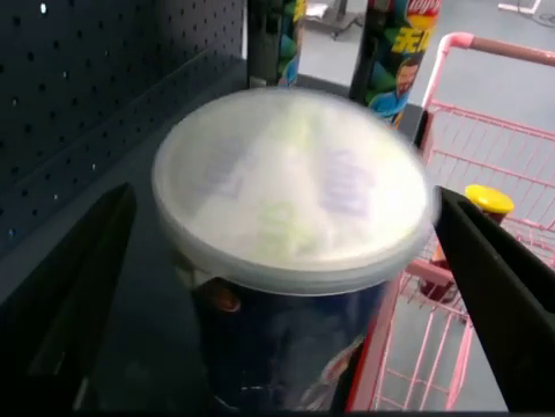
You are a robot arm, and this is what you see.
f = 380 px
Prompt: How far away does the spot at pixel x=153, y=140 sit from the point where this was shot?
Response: 17.7 inches

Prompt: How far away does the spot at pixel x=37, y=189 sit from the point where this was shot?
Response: 12.7 inches

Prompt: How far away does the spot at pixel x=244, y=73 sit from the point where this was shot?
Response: 23.0 inches

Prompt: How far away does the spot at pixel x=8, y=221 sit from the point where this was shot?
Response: 12.0 inches

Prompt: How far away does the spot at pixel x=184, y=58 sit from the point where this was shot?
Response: 19.1 inches

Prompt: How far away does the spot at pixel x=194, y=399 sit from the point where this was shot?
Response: 9.4 inches

